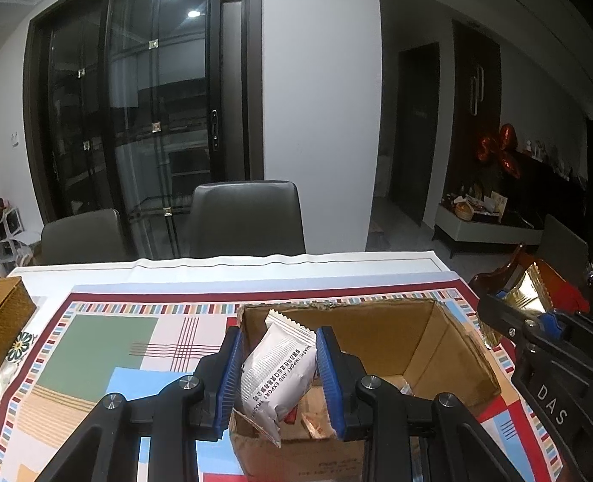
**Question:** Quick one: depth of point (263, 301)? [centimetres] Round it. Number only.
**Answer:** 48

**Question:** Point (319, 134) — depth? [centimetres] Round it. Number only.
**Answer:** 120

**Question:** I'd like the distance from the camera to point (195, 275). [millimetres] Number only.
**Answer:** 547

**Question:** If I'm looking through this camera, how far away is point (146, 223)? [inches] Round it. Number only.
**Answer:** 56

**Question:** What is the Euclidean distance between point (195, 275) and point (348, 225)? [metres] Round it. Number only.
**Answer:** 1.04

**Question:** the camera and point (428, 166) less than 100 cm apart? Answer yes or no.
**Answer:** No.

